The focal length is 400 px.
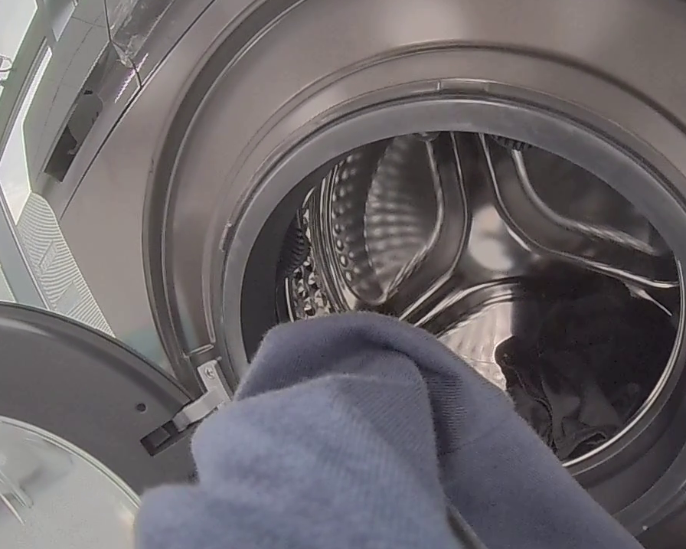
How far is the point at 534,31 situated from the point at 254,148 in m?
0.16

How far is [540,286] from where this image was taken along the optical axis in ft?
1.42

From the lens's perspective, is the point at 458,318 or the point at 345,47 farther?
the point at 458,318

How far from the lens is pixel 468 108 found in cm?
15.6

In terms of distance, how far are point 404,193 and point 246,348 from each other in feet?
0.98

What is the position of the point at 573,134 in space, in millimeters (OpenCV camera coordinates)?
(93, -58, 141)

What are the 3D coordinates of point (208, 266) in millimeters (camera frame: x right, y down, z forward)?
(-95, -6, 276)

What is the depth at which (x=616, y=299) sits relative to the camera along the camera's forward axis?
37.1 cm

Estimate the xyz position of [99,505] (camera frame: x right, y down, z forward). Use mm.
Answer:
(-182, 169, 244)

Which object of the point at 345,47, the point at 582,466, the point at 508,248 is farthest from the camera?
the point at 508,248

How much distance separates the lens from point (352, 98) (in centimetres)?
18.5

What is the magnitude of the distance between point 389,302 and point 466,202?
0.18 metres

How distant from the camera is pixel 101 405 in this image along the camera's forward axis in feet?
0.87

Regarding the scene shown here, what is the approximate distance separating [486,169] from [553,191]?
0.08 m

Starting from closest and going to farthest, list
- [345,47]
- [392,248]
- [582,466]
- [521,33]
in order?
[521,33], [345,47], [582,466], [392,248]

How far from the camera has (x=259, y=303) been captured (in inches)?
10.89

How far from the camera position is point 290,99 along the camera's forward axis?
0.659 feet

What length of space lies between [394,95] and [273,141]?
0.08 meters

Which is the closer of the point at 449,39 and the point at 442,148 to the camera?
the point at 449,39

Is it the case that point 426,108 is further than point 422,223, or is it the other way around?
point 422,223

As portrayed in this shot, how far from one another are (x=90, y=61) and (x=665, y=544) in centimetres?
52.6

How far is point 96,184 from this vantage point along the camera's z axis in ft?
0.98

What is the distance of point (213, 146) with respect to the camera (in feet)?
0.77
